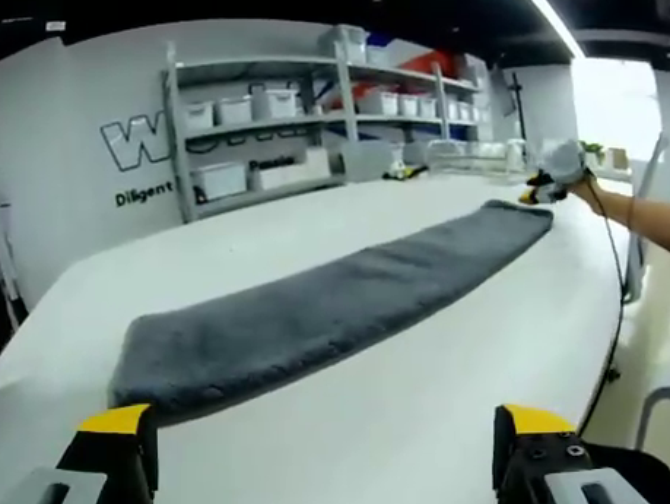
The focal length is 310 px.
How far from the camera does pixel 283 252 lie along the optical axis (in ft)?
1.731

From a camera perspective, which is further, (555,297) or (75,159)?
(75,159)

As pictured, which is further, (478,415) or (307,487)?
(478,415)

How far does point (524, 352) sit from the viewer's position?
197 millimetres

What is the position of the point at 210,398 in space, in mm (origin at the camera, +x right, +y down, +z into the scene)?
(-87, 101, 187)

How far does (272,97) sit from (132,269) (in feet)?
6.789

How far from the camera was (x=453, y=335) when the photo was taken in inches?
9.39

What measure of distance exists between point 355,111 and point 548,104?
387.3 cm

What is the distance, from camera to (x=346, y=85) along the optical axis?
2538 millimetres

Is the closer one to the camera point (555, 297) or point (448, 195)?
point (555, 297)

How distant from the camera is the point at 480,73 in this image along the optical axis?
4.254m

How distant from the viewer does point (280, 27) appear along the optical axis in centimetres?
271.8

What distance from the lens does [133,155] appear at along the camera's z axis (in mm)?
2156

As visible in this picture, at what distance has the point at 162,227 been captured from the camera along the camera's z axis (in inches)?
95.51

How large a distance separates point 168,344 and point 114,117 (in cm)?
273.6

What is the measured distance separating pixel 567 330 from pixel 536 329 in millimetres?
31

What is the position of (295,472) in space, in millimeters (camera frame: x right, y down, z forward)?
(-20, 117, 134)
